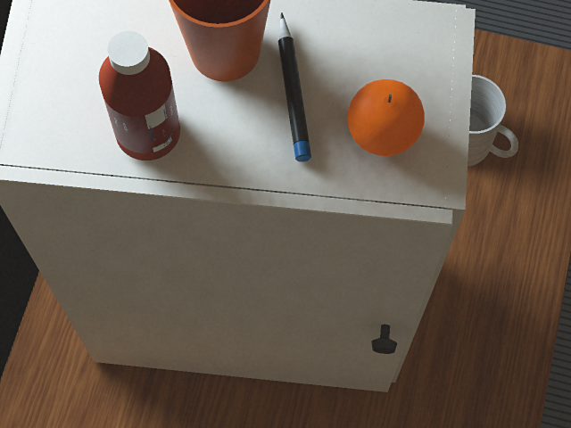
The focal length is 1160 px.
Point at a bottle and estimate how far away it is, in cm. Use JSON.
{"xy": [139, 97], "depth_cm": 87.8}
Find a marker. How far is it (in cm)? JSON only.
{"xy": [293, 94], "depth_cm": 98.3}
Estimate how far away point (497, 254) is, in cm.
160.3
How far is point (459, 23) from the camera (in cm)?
102.4
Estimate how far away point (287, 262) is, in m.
1.085
